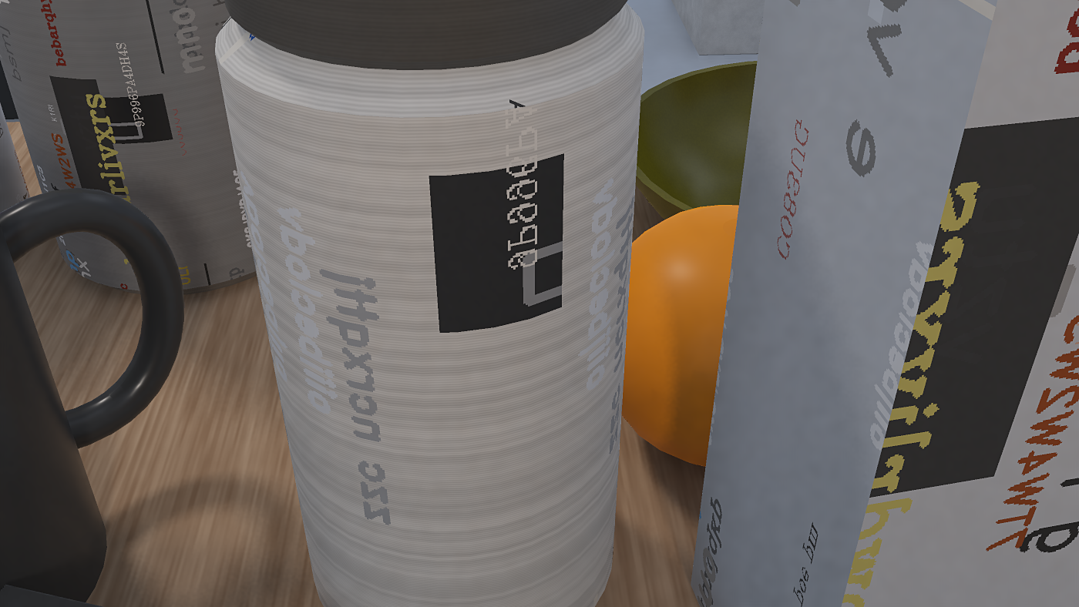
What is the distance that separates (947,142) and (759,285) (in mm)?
63

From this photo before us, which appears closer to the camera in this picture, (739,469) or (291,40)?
(291,40)

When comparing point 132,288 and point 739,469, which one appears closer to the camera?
point 739,469

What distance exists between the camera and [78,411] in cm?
25.2

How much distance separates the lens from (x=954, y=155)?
118 millimetres

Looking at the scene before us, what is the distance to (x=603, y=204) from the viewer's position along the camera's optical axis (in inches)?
6.65

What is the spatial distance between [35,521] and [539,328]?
12.3 centimetres

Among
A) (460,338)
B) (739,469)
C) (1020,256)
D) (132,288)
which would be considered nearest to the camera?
(1020,256)

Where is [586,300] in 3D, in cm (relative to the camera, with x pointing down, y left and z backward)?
(0.0, -0.8, -17.6)

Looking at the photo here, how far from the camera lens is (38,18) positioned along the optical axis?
28.4cm

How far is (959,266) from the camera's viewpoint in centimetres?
12.7

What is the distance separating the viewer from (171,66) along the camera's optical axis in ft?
0.965

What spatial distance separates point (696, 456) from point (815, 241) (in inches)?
4.29

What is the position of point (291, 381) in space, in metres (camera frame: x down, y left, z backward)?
(0.014, 0.045, -0.188)

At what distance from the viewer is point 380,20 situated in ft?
0.458

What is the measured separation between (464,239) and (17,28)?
0.657 feet

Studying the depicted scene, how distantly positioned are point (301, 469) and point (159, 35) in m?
0.148

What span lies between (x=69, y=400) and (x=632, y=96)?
209mm

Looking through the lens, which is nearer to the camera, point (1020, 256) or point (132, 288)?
point (1020, 256)

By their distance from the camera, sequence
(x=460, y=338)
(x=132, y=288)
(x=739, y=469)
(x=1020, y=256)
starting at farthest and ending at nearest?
(x=132, y=288) > (x=739, y=469) > (x=460, y=338) > (x=1020, y=256)

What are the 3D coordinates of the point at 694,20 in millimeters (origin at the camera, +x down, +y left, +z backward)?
(-821, -448, -3004)

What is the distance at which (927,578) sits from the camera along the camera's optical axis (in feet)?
0.538

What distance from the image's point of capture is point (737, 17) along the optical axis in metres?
2.901
